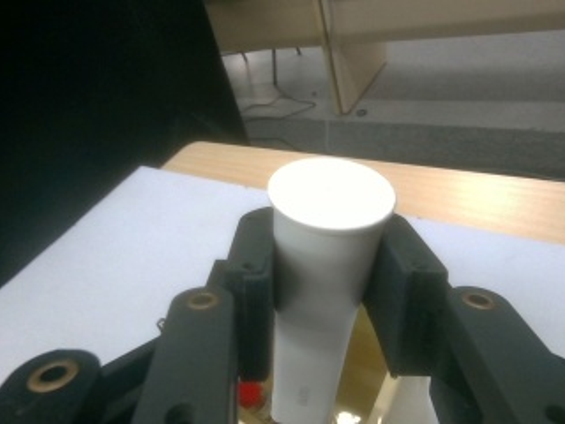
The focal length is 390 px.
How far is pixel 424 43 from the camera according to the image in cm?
213.4

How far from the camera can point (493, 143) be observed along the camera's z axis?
1.394 m

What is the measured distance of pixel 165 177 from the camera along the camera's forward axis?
1.669 ft

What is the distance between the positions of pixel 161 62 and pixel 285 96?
1043 mm

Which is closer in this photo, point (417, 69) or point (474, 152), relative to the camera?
point (474, 152)

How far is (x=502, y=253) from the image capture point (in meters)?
0.293

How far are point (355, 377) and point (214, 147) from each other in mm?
413

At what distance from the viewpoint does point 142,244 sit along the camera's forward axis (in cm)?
41.9

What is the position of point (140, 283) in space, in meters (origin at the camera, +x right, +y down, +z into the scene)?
(-0.139, 0.070, 0.376)

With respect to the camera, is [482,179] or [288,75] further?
[288,75]

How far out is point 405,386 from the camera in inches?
5.83

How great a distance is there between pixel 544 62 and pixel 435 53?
514mm

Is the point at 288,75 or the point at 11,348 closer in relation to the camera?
the point at 11,348

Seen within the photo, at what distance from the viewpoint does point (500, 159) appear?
4.359 feet

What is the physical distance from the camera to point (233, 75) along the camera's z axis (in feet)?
8.101

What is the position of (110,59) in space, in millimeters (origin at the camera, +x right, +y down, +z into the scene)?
(-446, -396, 992)

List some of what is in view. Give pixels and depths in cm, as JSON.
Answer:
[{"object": "white tube", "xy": [327, 265], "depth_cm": 8.3}]

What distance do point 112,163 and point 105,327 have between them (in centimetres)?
77.8
